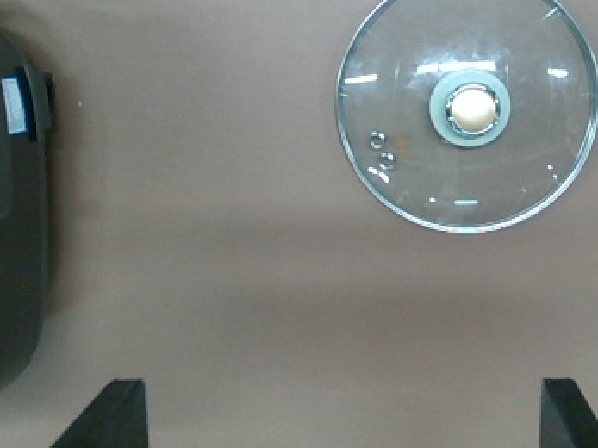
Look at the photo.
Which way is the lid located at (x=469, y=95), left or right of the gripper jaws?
right
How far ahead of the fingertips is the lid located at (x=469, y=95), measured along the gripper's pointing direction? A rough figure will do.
41 cm
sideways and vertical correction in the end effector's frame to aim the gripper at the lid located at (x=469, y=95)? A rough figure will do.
right: 8 cm; up: 7 cm
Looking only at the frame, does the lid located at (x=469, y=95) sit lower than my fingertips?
no
